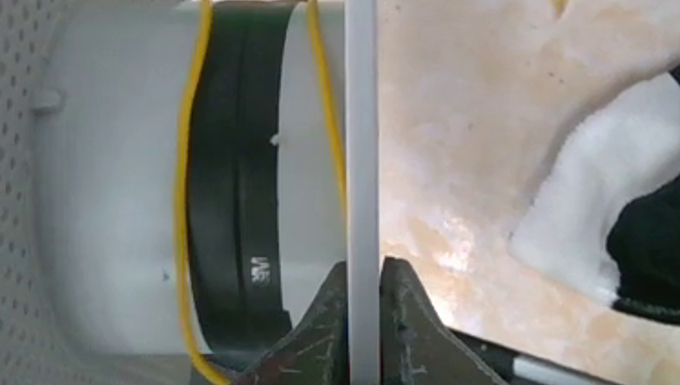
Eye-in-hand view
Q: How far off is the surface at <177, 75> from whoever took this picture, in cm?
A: Depth: 14.5 centimetres.
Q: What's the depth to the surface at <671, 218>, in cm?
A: It's roughly 29.2 centimetres from the lens.
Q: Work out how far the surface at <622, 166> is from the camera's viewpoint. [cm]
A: Its depth is about 34.1 centimetres.
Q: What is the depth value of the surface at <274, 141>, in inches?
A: I'd estimate 5.6 inches.
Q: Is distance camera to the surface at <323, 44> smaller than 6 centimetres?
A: no
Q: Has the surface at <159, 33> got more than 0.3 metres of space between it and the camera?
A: no
